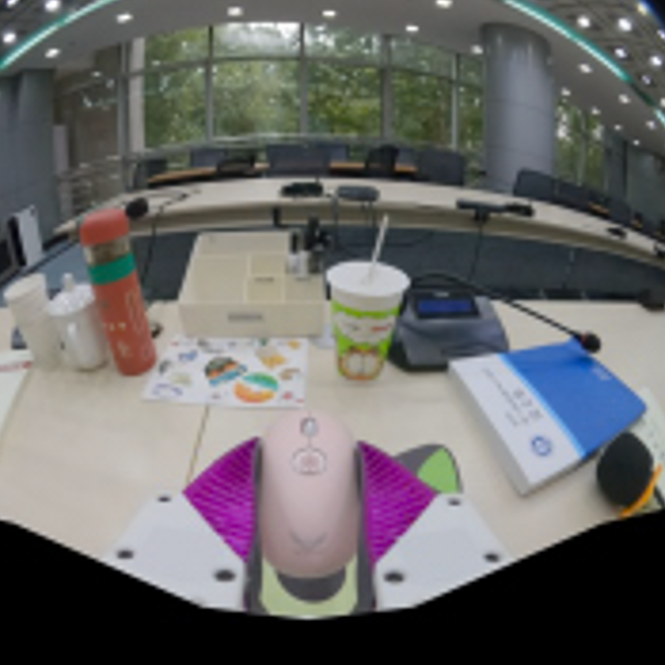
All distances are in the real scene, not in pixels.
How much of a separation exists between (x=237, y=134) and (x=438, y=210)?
407.2 centimetres

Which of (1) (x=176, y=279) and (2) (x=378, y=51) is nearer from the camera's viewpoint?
(1) (x=176, y=279)

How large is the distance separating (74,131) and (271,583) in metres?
6.120

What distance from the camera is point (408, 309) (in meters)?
0.489

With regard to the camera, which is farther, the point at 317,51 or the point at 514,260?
the point at 317,51

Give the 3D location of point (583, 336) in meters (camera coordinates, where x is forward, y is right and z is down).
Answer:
(0.416, 0.404, 0.011)

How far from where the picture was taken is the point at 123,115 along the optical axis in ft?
11.359

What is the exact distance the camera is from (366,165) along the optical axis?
2.442 metres

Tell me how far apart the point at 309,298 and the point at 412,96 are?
538.4 centimetres

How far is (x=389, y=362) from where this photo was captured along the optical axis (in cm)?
45.2

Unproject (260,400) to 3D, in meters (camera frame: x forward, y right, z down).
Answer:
(0.380, -0.084, 0.081)

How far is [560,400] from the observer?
13.52 inches

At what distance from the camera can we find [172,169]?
4.051m

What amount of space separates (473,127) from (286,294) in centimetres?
581.0

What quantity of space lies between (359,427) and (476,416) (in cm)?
14.0

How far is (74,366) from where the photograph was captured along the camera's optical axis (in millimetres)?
393

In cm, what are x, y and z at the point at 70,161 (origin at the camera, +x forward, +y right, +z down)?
(355.6, -424.6, -277.7)

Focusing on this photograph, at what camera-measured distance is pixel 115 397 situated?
0.358m

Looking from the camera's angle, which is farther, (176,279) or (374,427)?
(176,279)

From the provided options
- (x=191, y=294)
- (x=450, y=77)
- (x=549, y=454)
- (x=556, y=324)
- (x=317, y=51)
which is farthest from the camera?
(x=450, y=77)

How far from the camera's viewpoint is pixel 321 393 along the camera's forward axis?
0.398m

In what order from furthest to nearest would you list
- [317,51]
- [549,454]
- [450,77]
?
[450,77] → [317,51] → [549,454]

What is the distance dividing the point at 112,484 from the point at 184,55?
18.110 ft
